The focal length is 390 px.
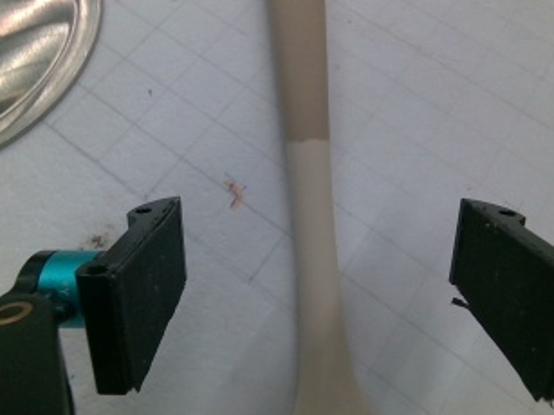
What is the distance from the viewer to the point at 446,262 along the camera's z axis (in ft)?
0.449

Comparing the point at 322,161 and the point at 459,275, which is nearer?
the point at 459,275

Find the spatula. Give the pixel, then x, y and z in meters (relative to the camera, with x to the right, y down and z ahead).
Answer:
[307, 204], at (0.011, -0.001, 0.141)

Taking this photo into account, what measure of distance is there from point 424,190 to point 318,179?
0.131 feet

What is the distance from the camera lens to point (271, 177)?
0.144 m

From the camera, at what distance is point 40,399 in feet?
0.146

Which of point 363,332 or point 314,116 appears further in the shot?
point 314,116

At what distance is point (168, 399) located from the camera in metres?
0.119

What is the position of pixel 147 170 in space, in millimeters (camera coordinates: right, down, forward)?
(-47, -13, 143)

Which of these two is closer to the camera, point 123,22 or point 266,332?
point 266,332

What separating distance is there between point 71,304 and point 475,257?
8.5 cm

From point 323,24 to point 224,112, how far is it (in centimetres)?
5.9

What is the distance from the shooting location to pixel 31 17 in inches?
6.18

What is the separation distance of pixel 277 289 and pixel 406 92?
95 mm

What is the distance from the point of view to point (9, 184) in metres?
0.139

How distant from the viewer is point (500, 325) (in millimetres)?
79

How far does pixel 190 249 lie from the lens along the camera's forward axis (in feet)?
0.440

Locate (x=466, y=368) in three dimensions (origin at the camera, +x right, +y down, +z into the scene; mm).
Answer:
(61, 52, 126)
